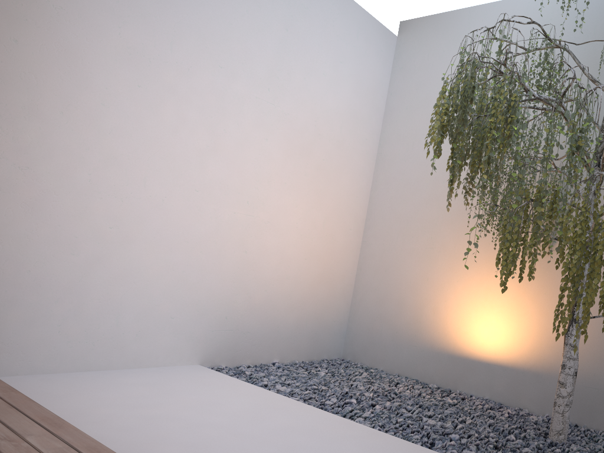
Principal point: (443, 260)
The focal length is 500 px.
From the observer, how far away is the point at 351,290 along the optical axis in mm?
4808

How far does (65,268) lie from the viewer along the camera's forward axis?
2811 millimetres

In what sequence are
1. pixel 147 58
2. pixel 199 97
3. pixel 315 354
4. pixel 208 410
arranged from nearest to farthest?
pixel 208 410, pixel 147 58, pixel 199 97, pixel 315 354

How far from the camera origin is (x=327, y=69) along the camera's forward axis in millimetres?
4249

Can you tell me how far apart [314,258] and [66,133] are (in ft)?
6.58

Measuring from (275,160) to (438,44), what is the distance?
1922 millimetres

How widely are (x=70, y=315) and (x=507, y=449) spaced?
2623 mm

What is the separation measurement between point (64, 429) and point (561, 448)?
7.94 feet

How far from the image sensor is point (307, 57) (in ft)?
13.3

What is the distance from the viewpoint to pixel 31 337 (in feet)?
8.90

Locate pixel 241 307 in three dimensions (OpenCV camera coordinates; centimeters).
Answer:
(-153, 36, 380)

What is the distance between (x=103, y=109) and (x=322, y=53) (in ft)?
6.00

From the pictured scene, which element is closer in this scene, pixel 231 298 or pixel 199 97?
pixel 199 97

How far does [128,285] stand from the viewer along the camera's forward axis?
3103mm

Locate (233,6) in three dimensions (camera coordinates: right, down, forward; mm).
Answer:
(-1494, -1779, 3475)

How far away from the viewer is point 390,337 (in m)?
4.53

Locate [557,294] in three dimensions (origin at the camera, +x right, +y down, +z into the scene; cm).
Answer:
(88, 26, 375)

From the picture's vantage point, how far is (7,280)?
2601 millimetres

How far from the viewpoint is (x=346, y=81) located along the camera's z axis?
445 cm

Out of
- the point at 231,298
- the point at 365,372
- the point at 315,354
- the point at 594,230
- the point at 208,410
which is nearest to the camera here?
the point at 594,230

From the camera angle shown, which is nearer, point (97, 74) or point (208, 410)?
point (208, 410)

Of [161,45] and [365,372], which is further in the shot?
[365,372]

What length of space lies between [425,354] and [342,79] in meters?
2.55
